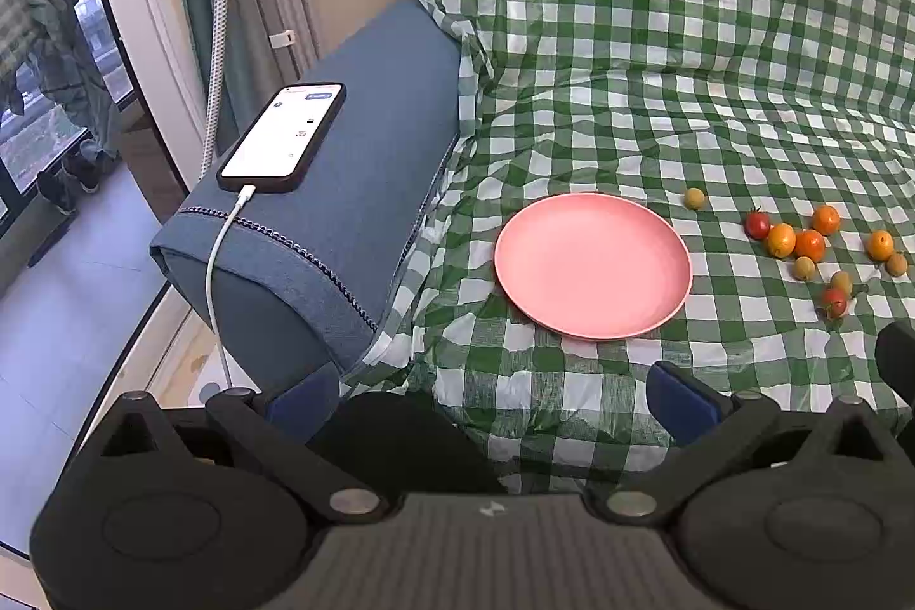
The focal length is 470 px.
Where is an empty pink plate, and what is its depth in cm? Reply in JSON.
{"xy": [591, 264], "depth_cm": 49.0}
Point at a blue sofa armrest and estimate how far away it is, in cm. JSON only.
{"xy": [330, 219], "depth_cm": 35.9}
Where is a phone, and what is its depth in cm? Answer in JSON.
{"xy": [284, 137], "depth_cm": 38.0}
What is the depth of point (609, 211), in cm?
52.9
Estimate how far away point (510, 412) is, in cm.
37.4
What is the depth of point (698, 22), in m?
0.680
